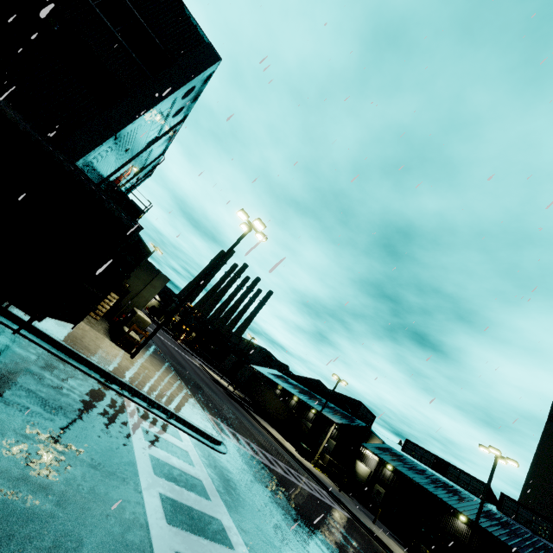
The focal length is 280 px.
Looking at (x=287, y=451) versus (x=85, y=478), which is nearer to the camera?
(x=85, y=478)

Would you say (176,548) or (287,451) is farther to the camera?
(287,451)

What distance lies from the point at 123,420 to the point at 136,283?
15.2 metres

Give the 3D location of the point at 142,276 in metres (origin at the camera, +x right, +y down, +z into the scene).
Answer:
(-10.30, -0.03, 21.19)

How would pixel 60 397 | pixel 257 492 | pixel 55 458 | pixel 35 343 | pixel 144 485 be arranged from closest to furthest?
pixel 55 458
pixel 144 485
pixel 60 397
pixel 35 343
pixel 257 492

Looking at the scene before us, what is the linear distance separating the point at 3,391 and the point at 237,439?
44.2 feet

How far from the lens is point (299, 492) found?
1516 cm

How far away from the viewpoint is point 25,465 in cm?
399

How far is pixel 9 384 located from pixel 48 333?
3.49m

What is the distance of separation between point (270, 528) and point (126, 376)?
6.95 metres

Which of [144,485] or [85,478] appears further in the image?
[144,485]

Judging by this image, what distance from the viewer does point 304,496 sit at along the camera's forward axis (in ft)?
50.2

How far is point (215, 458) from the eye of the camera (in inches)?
404

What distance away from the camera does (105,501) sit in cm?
447

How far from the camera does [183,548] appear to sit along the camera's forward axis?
4789 millimetres

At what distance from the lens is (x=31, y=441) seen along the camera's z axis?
4.49 metres

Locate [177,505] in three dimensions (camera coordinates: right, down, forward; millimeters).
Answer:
(-2083, 4811, 5820)

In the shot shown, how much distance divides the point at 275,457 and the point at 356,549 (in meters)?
7.76

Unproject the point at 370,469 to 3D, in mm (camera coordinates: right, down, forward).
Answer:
(13245, 27283, 39062)

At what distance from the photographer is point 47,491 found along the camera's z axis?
152 inches

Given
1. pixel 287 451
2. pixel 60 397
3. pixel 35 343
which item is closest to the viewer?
pixel 60 397

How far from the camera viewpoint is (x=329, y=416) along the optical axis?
1439 inches

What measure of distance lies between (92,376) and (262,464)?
1064cm
